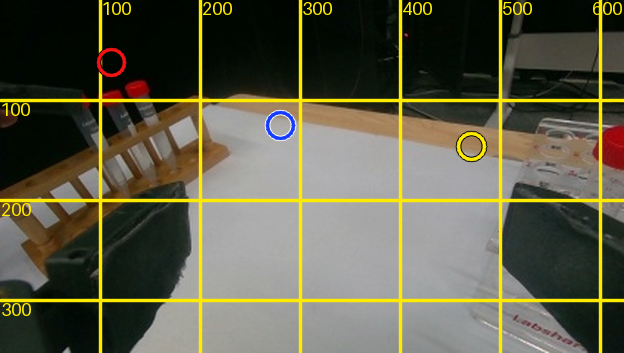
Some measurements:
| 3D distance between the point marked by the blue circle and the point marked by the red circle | 90 centimetres. |
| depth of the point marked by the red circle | 107 centimetres. |
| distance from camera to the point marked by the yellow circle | 40 centimetres. |
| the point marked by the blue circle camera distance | 50 centimetres. |
